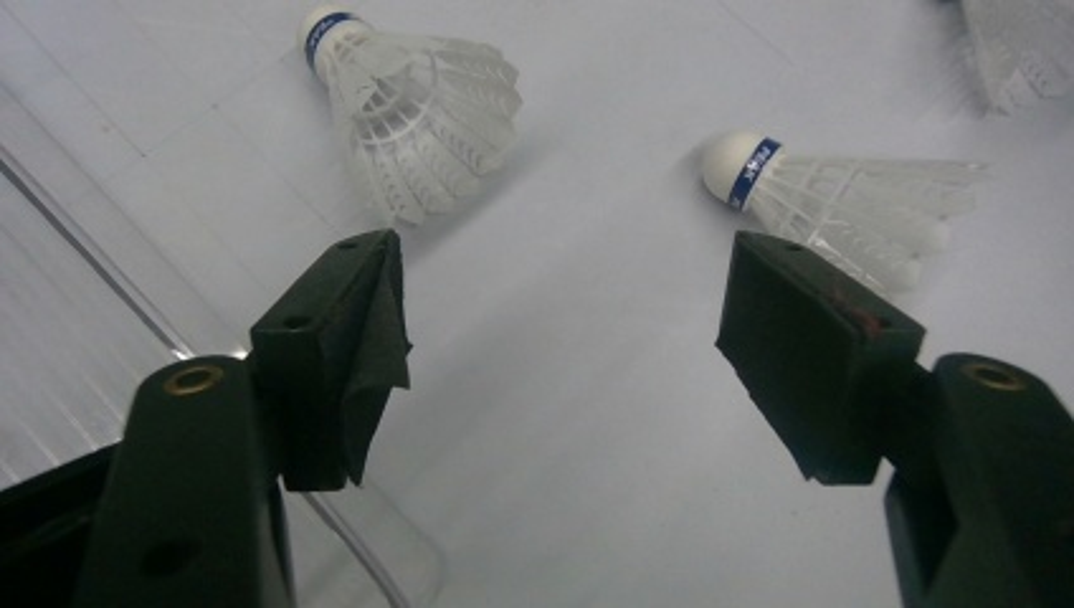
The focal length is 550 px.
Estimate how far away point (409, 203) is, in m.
0.191
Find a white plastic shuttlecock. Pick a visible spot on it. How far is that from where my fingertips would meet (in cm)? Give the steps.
Where the fingertips would meet: pixel (561, 280), depth ≈ 10.8 cm
White plastic shuttlecock: pixel (859, 209), depth ≈ 16.4 cm
Forward = object depth − fingertip depth = 16.4 − 10.8 = 5.6 cm
Right of the fingertips ≈ 9.2 cm
Down from the fingertips ≈ -2.4 cm
Distance = √(forward² + right² + down²) = √(5.6² + 9.2² + (-2.4)²) = 11.0 cm
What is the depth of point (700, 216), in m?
0.206
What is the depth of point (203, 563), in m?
0.049
